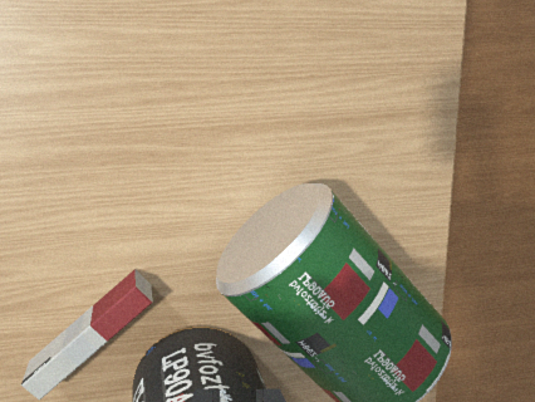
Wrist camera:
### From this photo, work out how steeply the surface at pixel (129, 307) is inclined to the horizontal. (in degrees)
0

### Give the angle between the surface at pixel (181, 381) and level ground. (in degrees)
90

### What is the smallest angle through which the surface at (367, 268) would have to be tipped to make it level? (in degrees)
39

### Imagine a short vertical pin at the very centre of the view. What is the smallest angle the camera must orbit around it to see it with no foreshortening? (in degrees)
71

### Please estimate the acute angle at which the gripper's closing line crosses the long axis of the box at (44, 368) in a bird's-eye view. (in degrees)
40

